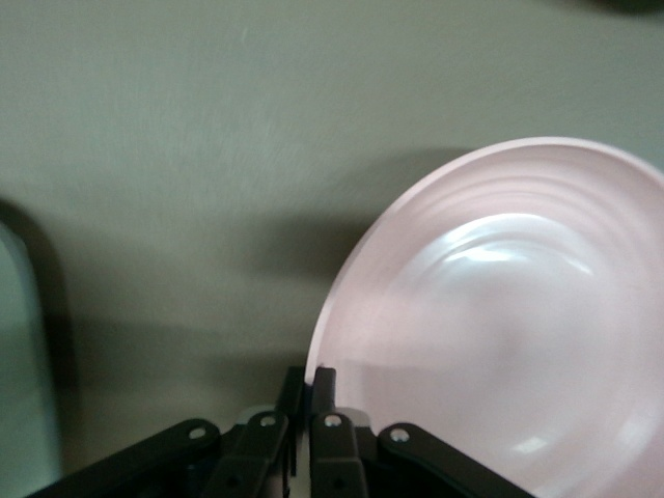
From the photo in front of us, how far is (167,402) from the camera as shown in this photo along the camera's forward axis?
0.201 m

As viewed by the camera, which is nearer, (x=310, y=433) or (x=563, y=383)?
(x=310, y=433)

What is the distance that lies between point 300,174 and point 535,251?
0.112 m

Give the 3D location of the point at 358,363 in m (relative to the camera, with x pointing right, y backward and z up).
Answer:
(0.010, -0.171, -0.047)

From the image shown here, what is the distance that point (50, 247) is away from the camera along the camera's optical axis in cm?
18.9

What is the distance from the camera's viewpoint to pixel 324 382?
14.7 cm

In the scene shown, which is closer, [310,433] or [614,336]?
[310,433]

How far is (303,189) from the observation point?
189mm

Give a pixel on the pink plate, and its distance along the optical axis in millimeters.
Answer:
(499, 333), 185 millimeters

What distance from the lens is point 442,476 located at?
93 millimetres

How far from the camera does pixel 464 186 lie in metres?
0.168

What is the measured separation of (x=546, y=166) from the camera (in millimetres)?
168

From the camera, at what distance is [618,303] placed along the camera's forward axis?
183 mm

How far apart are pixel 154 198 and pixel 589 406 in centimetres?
22.9

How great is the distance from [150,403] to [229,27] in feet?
0.602

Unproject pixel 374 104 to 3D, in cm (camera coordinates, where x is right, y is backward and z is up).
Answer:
(1.8, -18.4, 6.8)

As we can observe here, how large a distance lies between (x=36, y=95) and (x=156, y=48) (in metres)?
0.058
